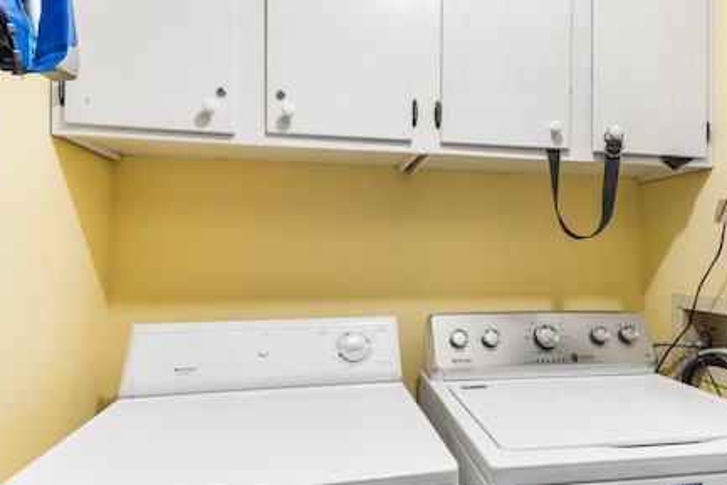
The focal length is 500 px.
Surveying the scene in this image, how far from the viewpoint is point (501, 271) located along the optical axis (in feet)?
5.58

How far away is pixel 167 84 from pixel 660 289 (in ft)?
5.39

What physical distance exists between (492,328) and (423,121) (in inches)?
24.9

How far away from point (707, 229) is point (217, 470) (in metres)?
1.48

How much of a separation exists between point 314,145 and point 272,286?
53 centimetres

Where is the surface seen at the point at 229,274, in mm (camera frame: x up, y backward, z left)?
(-101, -1604, 410)

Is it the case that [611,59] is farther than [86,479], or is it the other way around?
[611,59]

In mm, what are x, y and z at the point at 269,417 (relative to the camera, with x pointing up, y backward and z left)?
(-377, -1095, 197)

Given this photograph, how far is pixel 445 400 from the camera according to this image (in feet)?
3.95

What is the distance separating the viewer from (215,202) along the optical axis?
1609 millimetres

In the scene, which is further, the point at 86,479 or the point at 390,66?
the point at 390,66

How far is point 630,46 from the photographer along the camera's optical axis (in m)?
1.35

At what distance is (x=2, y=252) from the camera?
3.45ft

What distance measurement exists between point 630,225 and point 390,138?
1039 millimetres

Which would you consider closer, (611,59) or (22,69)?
(22,69)

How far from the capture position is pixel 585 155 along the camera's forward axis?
4.45ft

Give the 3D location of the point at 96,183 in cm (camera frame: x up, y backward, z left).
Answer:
(16, -148, 74)

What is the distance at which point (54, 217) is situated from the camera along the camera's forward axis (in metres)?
1.25

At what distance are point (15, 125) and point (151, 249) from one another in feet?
1.82

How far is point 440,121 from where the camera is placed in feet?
4.32

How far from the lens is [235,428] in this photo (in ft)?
3.36
